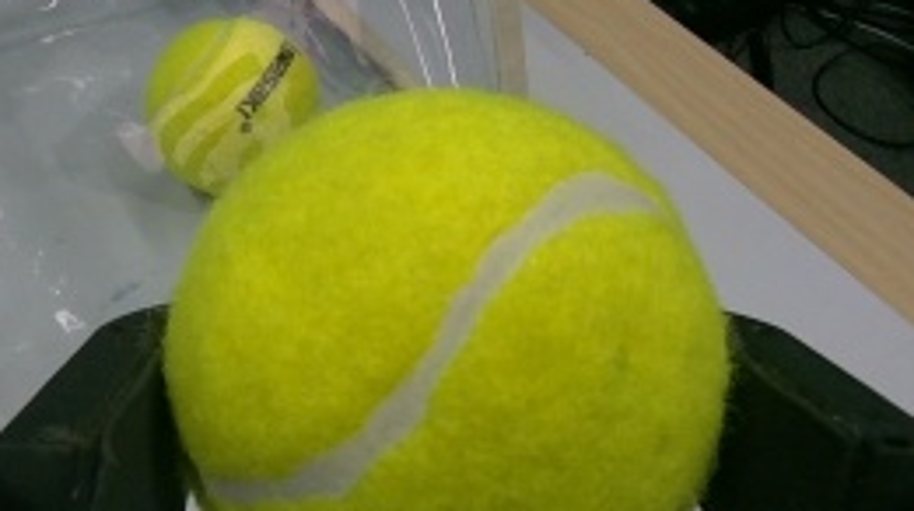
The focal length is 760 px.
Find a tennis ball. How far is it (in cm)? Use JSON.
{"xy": [446, 337], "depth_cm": 6.7}
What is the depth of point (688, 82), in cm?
41.6
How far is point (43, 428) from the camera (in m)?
0.068
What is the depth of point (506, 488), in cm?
6.8
